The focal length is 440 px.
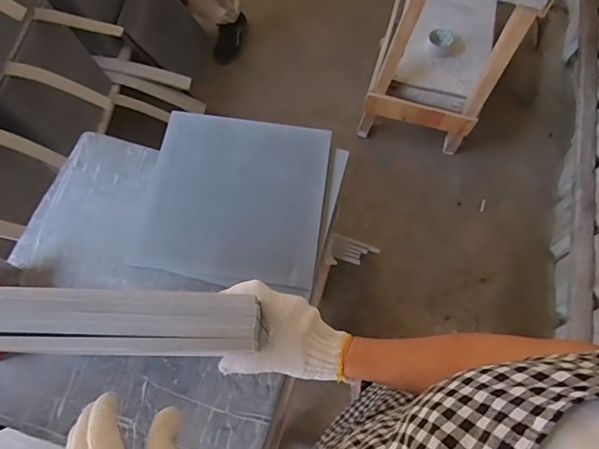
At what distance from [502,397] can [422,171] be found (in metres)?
1.360

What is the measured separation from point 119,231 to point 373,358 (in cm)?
51.3

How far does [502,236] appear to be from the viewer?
1.451 meters

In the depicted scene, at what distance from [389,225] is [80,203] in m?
0.941

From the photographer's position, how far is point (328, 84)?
67.50 inches

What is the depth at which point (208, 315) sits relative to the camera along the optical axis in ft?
1.342

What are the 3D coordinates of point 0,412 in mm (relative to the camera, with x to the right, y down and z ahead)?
(-442, 278, 648)

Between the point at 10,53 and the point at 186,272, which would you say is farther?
the point at 10,53

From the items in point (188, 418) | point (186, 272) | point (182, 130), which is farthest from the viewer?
point (182, 130)

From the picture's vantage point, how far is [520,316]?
1324 millimetres

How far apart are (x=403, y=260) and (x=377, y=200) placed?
215 mm

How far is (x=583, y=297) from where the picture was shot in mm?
1108

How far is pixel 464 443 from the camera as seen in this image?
0.699ft

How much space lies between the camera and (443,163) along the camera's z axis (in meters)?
1.531

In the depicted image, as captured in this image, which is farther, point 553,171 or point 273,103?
point 273,103

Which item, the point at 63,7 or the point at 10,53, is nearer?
the point at 10,53

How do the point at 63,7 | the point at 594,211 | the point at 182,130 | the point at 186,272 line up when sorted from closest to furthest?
1. the point at 186,272
2. the point at 182,130
3. the point at 594,211
4. the point at 63,7

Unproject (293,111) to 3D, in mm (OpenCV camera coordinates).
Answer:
(-24, -449, 1745)

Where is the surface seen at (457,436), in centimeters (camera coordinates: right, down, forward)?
(7.9, 10.5, 21.8)

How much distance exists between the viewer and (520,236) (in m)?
1.451

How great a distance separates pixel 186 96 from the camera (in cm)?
148.2

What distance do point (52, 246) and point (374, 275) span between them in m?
0.897

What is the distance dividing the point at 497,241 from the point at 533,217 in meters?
0.155
